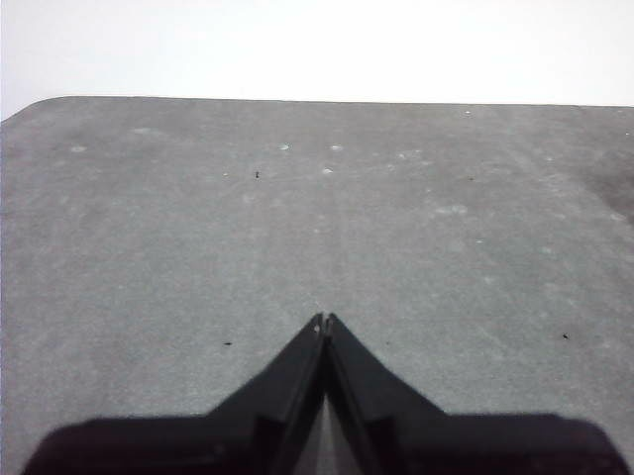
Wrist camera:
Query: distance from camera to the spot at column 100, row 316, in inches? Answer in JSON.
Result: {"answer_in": 11.6}
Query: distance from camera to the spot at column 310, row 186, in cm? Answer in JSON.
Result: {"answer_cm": 46.4}
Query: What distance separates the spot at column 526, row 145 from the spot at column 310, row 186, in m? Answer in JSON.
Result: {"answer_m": 0.308}
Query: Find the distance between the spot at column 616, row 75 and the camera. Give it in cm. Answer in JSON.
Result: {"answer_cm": 72.3}
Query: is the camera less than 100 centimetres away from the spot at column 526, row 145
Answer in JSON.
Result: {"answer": true}
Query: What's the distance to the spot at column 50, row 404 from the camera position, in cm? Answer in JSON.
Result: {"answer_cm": 23.8}
